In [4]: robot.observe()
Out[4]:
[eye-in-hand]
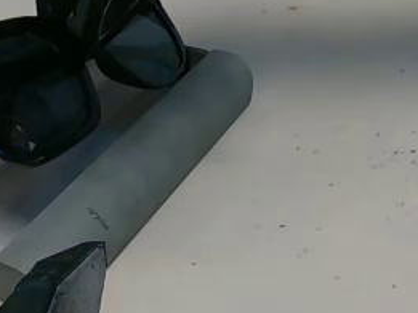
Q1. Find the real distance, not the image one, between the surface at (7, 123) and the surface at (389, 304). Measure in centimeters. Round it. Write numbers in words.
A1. fourteen centimetres

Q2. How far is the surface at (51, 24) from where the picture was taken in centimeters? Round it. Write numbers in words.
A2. twenty-four centimetres

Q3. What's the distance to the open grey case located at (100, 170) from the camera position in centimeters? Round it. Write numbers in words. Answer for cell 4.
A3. twenty-four centimetres

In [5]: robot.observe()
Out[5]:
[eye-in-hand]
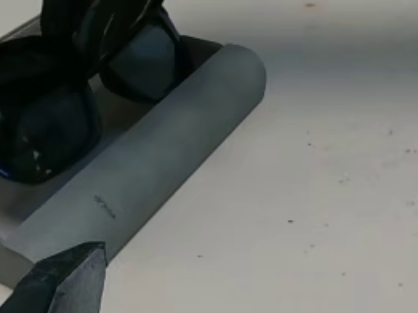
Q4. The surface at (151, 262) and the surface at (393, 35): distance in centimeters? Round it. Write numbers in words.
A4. twenty centimetres

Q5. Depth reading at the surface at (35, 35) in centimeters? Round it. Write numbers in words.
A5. twenty-five centimetres

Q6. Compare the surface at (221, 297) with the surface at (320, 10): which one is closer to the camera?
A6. the surface at (221, 297)

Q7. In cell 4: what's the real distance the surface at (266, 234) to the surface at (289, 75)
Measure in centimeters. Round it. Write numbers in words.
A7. eleven centimetres

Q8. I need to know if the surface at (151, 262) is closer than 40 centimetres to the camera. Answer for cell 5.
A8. yes

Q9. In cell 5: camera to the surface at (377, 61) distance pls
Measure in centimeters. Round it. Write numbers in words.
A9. thirty-three centimetres

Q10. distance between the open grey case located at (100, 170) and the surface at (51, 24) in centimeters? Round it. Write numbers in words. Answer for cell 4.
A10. six centimetres

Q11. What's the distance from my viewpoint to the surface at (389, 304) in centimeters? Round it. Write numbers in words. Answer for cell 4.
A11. twenty-one centimetres

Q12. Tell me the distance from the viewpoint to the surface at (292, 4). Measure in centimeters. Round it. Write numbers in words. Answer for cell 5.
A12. thirty-nine centimetres

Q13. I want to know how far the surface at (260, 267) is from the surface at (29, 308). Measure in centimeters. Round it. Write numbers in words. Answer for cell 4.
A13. fourteen centimetres

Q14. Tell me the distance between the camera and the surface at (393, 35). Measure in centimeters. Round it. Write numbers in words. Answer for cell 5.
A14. thirty-five centimetres

